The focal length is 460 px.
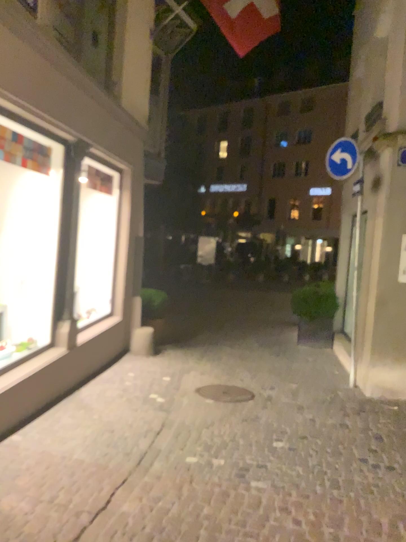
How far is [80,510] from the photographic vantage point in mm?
2836

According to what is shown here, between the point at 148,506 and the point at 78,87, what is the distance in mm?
3928

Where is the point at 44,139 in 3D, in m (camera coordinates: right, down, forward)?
(-1.49, -1.18, 4.31)

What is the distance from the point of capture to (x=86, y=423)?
425 centimetres

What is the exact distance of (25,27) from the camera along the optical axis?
3.46 m

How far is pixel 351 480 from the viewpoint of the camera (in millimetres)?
3434

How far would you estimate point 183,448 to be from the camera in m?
3.83

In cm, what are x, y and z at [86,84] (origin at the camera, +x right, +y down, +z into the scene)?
(-126, -196, 499)

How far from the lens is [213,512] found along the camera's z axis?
2.90 metres

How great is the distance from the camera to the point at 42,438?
3814 millimetres

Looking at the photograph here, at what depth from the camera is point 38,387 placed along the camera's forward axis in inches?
173

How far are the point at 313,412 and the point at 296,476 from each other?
1.43 metres

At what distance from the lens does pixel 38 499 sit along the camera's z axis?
2.89m

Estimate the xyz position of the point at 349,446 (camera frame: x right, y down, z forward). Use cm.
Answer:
(129, 159, 402)
